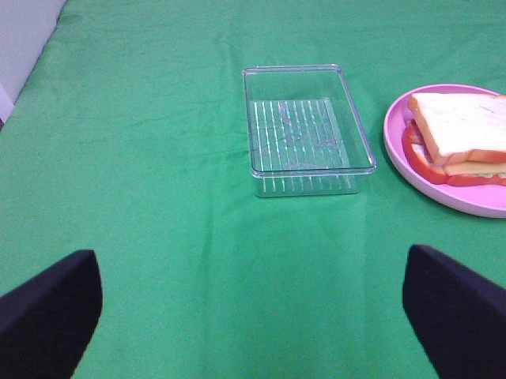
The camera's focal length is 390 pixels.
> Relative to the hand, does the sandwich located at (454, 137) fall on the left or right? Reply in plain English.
To center on the sandwich located at (454, 137), the arm must translate right.
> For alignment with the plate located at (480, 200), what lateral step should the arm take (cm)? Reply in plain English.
The TCP must translate sideways to align with the plate located at (480, 200), by 25.9 cm to the right.
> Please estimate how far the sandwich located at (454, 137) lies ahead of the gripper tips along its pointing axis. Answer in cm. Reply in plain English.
In the pointing direction, the distance still to close between the jaws and the sandwich located at (454, 137) is 32.0 cm.
